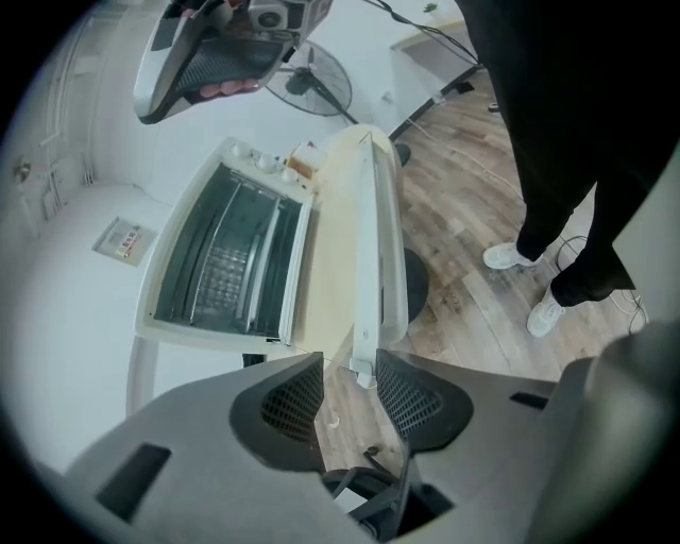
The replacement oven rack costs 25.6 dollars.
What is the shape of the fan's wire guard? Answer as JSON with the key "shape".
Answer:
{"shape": "round"}
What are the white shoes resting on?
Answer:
The wood-look floor.
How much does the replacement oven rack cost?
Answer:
25.6 dollars
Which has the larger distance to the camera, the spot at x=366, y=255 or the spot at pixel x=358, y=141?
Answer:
The spot at pixel x=358, y=141
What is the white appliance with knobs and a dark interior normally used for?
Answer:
It is normally used for baking, toasting or heating food.
